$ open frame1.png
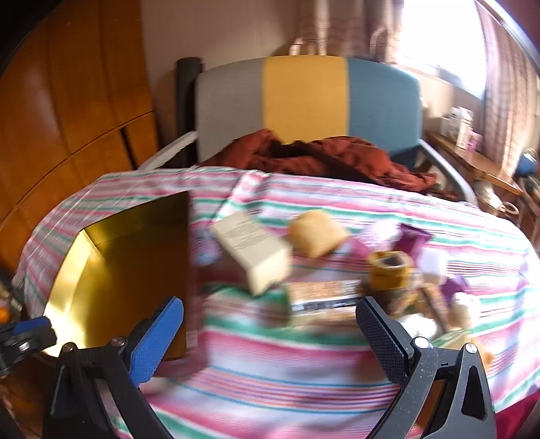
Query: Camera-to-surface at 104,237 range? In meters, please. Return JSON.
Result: {"estimate_m": 0.327}
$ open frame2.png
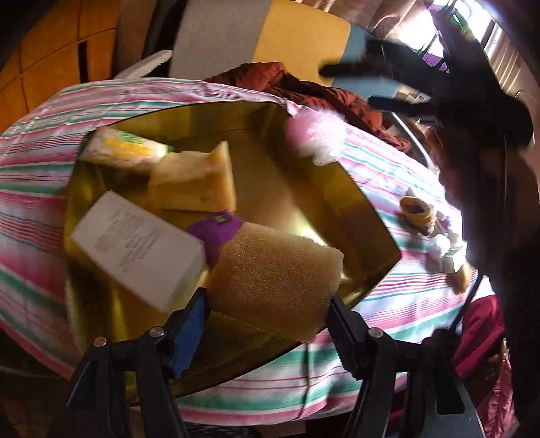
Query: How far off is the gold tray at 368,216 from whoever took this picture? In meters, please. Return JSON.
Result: {"estimate_m": 0.202}
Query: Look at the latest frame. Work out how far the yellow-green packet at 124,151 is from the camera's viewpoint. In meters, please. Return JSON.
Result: {"estimate_m": 0.170}
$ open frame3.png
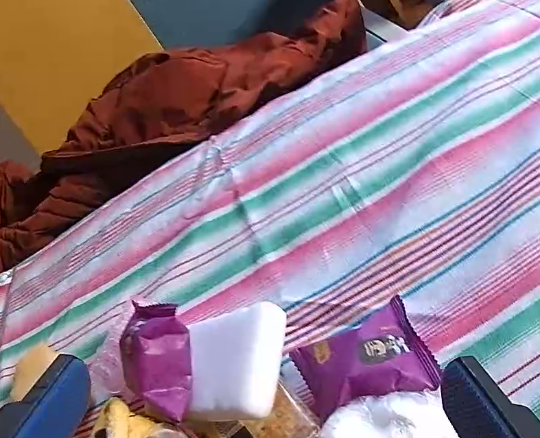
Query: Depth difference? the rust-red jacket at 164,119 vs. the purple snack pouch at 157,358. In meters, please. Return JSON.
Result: {"estimate_m": 0.291}
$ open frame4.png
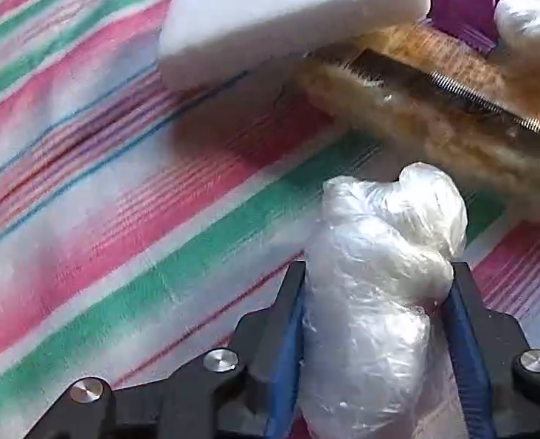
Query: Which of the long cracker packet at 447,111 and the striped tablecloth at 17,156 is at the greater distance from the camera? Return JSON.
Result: {"estimate": "striped tablecloth"}
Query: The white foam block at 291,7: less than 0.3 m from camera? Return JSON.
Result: {"estimate": true}
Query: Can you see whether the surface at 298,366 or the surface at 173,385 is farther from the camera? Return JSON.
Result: {"estimate": "surface at 298,366"}
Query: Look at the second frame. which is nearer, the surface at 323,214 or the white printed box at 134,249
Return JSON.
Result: {"estimate": "white printed box at 134,249"}
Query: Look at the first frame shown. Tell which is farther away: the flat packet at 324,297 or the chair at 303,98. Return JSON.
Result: {"estimate": "chair"}
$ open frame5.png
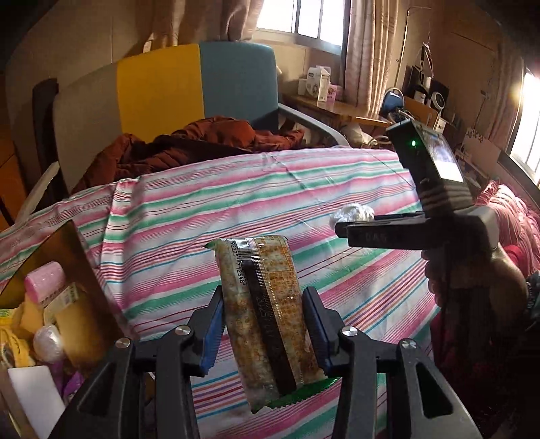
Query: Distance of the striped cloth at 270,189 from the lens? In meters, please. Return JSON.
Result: {"estimate_m": 0.359}
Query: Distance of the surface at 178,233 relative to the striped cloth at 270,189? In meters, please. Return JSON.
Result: {"estimate_m": 0.174}
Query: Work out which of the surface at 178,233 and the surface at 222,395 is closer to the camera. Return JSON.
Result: {"estimate": "surface at 222,395"}
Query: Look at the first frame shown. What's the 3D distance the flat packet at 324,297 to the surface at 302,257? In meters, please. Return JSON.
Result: {"estimate_m": 0.078}
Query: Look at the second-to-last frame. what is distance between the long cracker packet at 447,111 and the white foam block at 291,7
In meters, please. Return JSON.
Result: {"estimate_m": 0.061}
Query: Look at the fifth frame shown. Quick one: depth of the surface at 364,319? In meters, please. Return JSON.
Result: {"estimate_m": 0.199}
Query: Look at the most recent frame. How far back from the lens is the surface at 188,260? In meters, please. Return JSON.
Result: {"estimate_m": 0.240}
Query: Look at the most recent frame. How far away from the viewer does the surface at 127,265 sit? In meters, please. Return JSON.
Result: {"estimate_m": 0.229}
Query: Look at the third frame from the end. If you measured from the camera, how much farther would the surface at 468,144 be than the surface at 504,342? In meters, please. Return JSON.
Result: {"estimate_m": 0.081}
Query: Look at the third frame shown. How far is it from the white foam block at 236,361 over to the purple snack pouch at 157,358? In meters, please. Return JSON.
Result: {"estimate_m": 0.039}
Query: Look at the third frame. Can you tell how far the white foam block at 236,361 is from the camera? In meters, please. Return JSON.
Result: {"estimate_m": 0.193}
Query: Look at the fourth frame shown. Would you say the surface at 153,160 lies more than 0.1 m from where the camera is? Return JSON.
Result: {"estimate": true}
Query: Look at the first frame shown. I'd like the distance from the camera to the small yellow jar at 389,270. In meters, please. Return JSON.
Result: {"estimate_m": 0.190}
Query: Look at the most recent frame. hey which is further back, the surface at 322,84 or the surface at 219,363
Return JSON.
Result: {"estimate": "surface at 322,84"}
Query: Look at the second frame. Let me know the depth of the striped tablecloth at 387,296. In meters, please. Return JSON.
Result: {"estimate_m": 0.206}
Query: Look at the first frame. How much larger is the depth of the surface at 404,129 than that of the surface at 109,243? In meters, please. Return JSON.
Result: {"estimate_m": 0.370}
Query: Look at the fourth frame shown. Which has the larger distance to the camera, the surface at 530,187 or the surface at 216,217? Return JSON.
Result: {"estimate": "surface at 216,217"}
